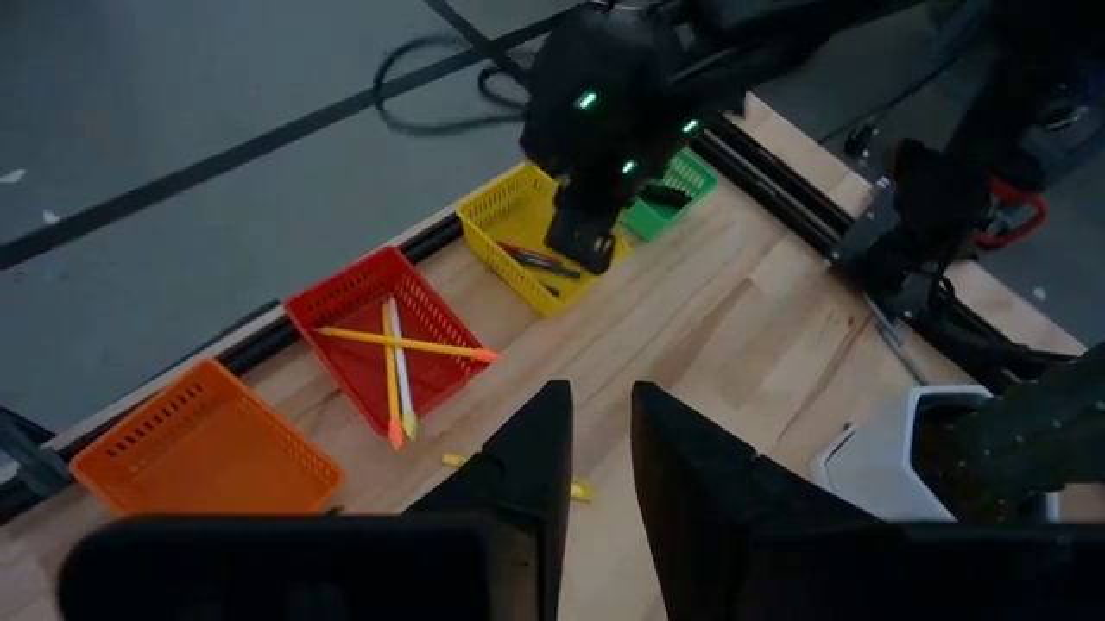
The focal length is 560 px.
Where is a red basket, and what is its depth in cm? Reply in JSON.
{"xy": [339, 302], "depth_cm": 51.4}
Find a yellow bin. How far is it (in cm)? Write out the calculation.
Pixel: (505, 213)
Endpoints: (491, 181), (567, 304)
Apparent size = sqrt((567 - 491)^2 + (304 - 181)^2) = 145 px
Actual size ≈ 15.4 cm
Depth = focal length * actual size / apparent size = 560 * 15.4 / 145 = 59.5 cm
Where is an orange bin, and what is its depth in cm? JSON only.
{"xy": [201, 454], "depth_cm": 44.9}
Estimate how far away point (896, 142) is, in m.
2.230
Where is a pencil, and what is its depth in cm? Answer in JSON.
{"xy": [392, 302], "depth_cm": 54.1}
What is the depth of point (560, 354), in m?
0.569
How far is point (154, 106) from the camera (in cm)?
162.2
